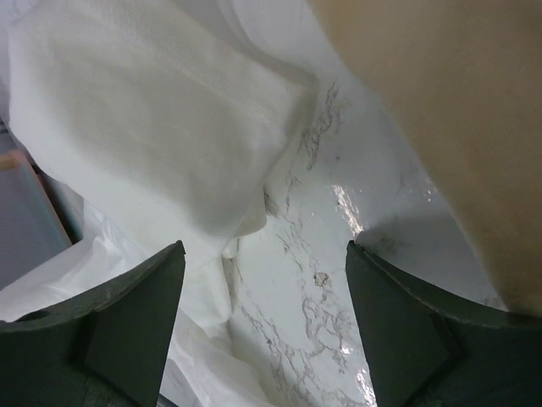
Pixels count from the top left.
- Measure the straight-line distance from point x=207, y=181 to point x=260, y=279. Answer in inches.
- 3.7 inches
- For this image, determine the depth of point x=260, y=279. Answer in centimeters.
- 21.9 centimeters
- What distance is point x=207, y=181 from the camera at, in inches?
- 5.9 inches
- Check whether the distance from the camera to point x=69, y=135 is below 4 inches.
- nope
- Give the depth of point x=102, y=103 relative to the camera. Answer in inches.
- 5.5 inches
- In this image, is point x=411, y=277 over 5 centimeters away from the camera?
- yep
